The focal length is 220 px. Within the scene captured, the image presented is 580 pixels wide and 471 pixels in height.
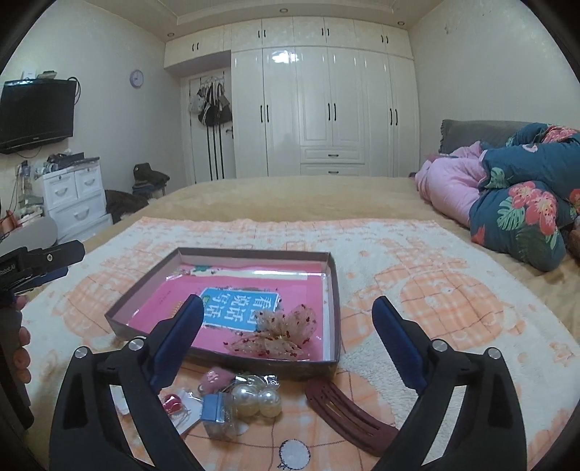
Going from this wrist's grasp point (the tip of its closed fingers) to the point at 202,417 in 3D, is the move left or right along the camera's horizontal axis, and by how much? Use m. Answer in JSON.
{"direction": "left", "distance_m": 0.066}

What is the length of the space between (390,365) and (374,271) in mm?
199

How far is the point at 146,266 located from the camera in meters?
0.409

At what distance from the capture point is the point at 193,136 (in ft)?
9.712

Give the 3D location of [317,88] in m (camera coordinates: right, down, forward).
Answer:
(0.353, -1.788, 2.206)

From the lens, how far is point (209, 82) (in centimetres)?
259.3

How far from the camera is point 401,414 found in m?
0.138

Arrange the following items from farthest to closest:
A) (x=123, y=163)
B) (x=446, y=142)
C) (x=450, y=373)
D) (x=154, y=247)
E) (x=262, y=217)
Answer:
(x=123, y=163), (x=446, y=142), (x=262, y=217), (x=154, y=247), (x=450, y=373)

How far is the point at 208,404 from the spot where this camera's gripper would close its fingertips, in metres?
0.115

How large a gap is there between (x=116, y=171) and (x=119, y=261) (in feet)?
6.508

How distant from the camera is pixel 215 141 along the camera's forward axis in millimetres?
2979

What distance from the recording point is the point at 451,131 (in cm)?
145.0

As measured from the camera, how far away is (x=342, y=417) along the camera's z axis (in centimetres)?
14.7

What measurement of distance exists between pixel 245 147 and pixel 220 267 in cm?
244.5

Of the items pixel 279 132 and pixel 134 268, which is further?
pixel 279 132

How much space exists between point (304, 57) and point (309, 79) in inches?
12.98

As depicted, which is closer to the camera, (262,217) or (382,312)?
(382,312)

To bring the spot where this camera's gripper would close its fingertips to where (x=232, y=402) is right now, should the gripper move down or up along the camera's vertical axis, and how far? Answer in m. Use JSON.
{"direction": "down", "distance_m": 0.101}

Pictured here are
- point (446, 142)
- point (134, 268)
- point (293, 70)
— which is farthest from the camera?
point (293, 70)

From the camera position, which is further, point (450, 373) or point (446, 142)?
point (446, 142)

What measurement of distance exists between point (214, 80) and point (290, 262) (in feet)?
11.231

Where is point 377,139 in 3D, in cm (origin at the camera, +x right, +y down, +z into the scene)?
(110.0, -121.6, 239.3)

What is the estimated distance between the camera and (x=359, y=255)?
16.75 inches

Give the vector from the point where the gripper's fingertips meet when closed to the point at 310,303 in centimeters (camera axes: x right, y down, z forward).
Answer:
(3.1, 5.9, 18.5)

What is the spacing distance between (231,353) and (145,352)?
17.1cm

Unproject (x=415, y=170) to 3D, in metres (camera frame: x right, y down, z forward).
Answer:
(1.683, -0.898, 2.480)

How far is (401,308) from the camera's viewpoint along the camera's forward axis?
27.7 cm
